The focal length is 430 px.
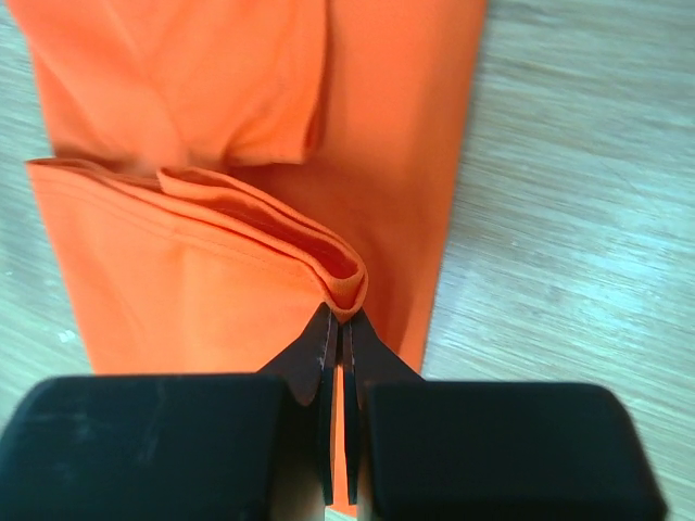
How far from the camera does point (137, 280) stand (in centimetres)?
22.5

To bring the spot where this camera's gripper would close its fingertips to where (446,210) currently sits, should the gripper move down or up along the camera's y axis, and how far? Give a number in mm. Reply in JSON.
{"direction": "up", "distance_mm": 37}

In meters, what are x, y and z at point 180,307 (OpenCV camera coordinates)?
(-0.087, 0.025, 0.220)

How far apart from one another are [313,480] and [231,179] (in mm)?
141

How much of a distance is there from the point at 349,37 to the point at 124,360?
22.4 centimetres

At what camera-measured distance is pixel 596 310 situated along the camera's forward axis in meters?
0.161

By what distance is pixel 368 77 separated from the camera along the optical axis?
0.509 feet

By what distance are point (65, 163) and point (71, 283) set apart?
0.072 metres

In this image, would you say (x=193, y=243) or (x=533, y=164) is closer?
(x=533, y=164)

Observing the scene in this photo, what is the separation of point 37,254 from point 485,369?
0.288 meters

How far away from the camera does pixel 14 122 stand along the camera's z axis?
238 millimetres

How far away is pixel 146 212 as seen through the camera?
0.197 metres

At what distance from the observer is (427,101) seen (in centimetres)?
15.1

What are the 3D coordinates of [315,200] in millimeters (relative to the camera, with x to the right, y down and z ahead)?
(-14, -26, 182)

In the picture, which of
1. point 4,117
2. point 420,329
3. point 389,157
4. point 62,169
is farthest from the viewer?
point 4,117

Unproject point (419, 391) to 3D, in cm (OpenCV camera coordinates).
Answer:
(0.6, 1.1, 3.4)

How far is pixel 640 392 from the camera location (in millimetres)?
168

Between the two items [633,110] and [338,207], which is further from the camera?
[338,207]

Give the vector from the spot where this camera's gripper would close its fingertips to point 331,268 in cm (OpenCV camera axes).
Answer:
(-0.4, -1.5, 1.3)

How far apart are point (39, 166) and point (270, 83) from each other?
0.460 feet

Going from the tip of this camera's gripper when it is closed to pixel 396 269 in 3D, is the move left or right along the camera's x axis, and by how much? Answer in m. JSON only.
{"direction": "right", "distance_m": 0.023}

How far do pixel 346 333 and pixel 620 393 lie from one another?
0.132 metres

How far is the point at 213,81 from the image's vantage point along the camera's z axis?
0.577 ft

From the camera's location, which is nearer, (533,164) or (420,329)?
(533,164)

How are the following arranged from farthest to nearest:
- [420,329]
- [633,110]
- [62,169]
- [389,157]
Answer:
[62,169], [420,329], [389,157], [633,110]

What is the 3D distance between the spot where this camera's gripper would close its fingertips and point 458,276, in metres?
0.057

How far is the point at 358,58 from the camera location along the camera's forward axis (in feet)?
0.504
